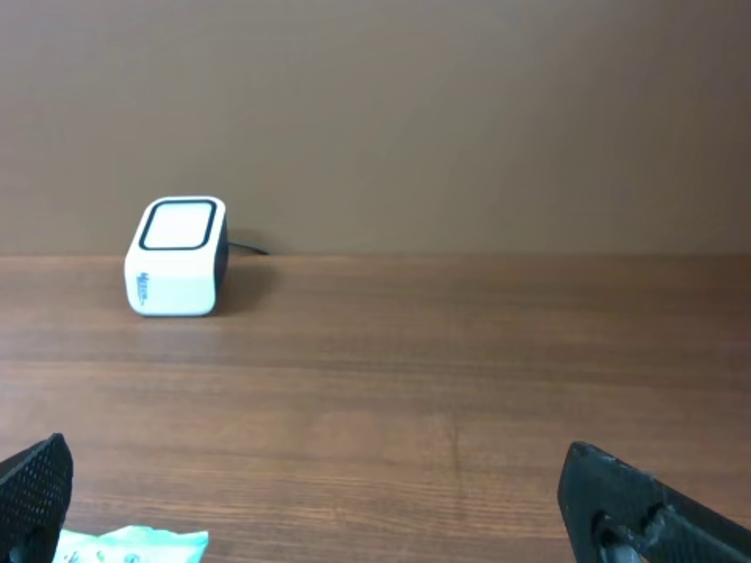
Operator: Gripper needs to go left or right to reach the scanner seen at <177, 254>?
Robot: left
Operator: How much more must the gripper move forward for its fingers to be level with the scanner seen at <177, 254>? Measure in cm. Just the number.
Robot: 39.5
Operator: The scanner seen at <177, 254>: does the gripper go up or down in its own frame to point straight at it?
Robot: down
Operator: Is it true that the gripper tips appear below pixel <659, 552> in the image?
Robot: no
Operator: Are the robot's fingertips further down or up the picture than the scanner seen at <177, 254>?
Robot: down
